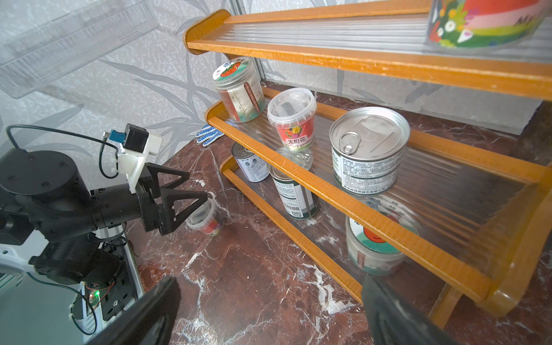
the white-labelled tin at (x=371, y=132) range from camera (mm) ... 207
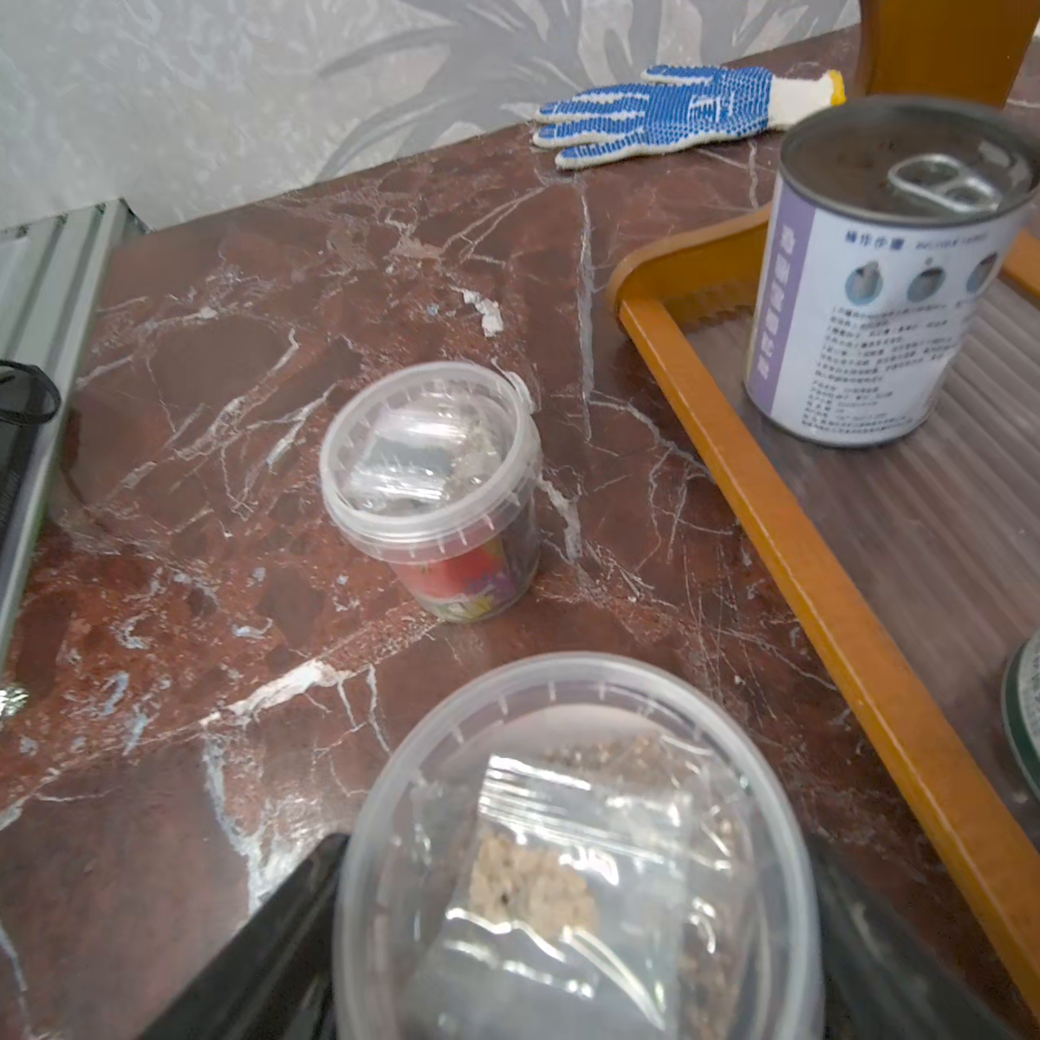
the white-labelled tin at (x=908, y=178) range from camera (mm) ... 174
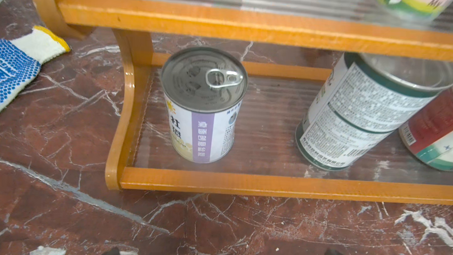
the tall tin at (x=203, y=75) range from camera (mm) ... 184
